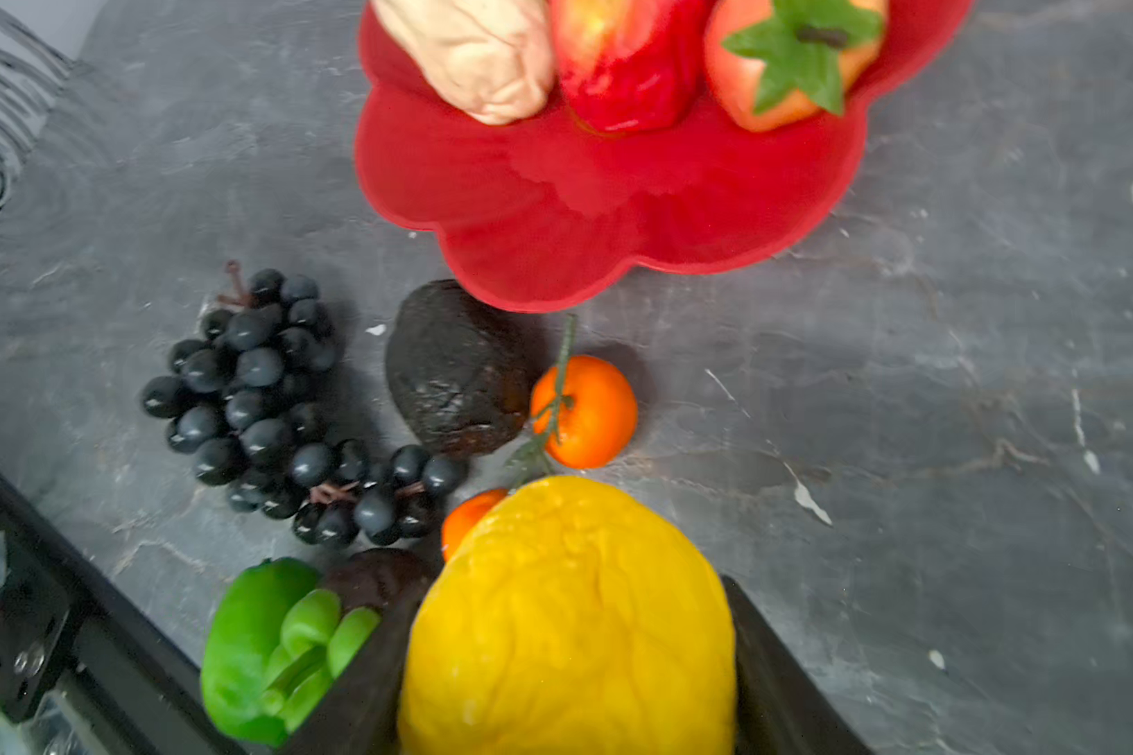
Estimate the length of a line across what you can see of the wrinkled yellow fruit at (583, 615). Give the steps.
True size ≈ 4.8 cm
Opposite edges: (417, 615), (730, 615)
Apparent size = 730 - 417 = 313 px
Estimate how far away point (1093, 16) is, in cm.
17.8
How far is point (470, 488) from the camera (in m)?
0.218
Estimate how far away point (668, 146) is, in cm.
22.2
